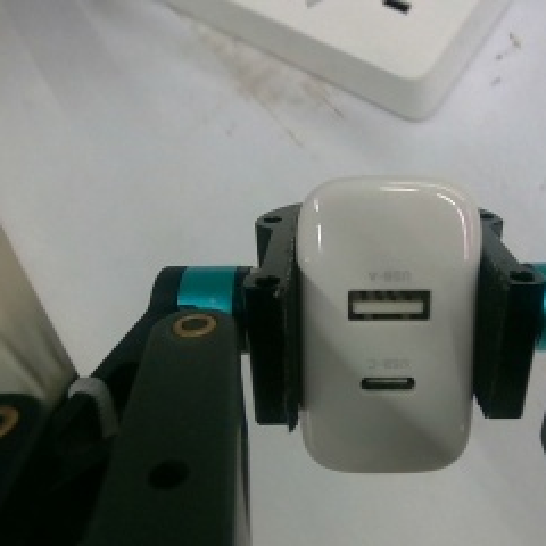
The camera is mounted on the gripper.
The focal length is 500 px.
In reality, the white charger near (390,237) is 33 mm wide.
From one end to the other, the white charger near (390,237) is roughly 59 mm.
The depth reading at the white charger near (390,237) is 93 mm.
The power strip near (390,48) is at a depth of 196 mm.
